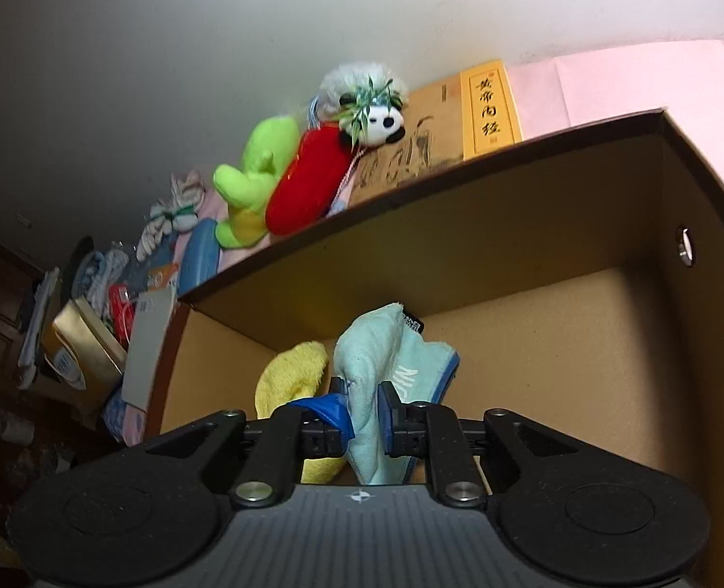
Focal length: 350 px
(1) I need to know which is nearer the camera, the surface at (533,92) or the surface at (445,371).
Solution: the surface at (445,371)
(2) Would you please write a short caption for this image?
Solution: A black gripper holds a light blue cloth over an open cardboard box.
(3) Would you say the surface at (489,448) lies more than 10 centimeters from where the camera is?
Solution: no
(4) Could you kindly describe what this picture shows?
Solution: A black two-jawed gripper is gripping a light blue cloth beside a fuzzy yellow item in an open brown cardboard box, with plush toys, a yellow item bearing Chinese characters and assorted clutter beyond it.
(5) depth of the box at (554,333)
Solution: approx. 20.1 centimeters
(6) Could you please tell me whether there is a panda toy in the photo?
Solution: Yes, there is a small black-and-white panda toy near the top of the photo.
